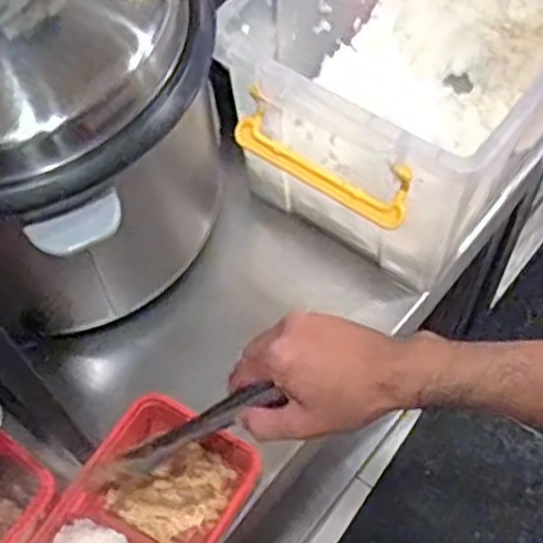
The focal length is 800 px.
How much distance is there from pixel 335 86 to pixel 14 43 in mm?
379

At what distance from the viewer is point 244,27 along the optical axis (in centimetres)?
80.1

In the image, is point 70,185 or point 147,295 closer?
point 70,185

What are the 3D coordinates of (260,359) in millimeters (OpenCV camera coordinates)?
(-8, 63, 560)

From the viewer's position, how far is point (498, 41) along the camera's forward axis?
0.997 metres

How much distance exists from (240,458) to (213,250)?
30.4 centimetres

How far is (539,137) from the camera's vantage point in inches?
39.88

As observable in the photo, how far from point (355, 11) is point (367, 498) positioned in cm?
93.9

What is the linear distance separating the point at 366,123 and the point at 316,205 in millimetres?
210

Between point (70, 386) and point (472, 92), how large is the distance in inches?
22.51

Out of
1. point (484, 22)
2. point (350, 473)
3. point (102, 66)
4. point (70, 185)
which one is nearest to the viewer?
point (70, 185)

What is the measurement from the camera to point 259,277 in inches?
40.99

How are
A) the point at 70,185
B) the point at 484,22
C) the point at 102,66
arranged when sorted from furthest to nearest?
the point at 484,22 → the point at 102,66 → the point at 70,185

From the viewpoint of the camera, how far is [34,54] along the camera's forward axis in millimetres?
746

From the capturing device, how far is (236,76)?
2.541ft

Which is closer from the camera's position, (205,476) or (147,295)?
(205,476)

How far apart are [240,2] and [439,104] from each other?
1.024ft

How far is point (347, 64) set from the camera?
0.997m

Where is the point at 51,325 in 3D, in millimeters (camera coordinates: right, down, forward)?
(-223, 57, 823)

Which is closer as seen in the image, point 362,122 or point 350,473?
point 362,122

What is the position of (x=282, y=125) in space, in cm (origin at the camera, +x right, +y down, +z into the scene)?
(1.1, -13.4, 78.8)

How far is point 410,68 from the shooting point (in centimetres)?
104.8

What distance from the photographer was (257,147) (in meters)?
0.800
